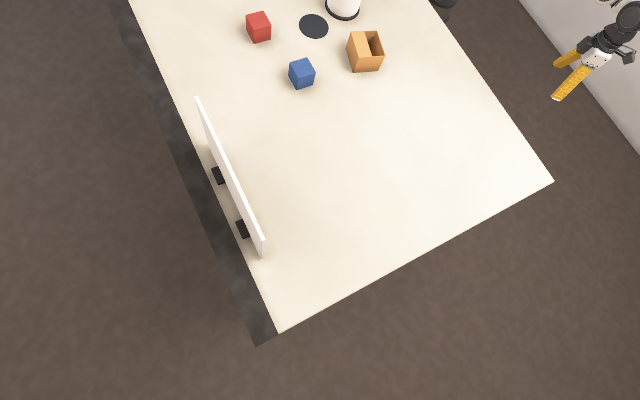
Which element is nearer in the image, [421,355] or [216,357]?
[216,357]

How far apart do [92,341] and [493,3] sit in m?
3.140

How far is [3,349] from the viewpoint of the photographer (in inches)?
51.59

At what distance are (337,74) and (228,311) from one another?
1.089m

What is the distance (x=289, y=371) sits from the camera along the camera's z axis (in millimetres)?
1455

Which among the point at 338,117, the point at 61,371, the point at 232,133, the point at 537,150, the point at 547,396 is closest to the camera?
the point at 232,133

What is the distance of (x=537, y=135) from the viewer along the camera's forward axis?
6.919 feet

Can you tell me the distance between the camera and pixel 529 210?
1923 millimetres

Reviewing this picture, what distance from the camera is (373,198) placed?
0.954 meters

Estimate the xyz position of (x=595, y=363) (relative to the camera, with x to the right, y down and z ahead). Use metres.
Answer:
(1.394, 0.827, 1.701)

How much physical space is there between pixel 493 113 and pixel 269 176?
782mm

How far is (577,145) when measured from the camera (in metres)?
2.139

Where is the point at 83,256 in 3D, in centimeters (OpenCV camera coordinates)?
(-102.8, 24.5, 146.1)

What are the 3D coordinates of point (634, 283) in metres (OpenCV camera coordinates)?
(1.767, 0.469, 1.888)

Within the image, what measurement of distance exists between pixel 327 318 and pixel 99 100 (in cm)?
156.1

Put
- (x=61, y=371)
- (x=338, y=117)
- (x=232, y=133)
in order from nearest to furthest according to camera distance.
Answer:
(x=232, y=133) → (x=338, y=117) → (x=61, y=371)

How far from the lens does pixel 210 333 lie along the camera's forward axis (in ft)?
4.757

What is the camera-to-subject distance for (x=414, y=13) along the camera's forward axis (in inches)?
47.72

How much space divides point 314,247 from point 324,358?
2.774 feet

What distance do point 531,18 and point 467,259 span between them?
1.931 metres

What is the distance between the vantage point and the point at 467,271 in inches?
68.55

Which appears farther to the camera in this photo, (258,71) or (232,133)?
(258,71)

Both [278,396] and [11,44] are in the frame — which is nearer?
[278,396]
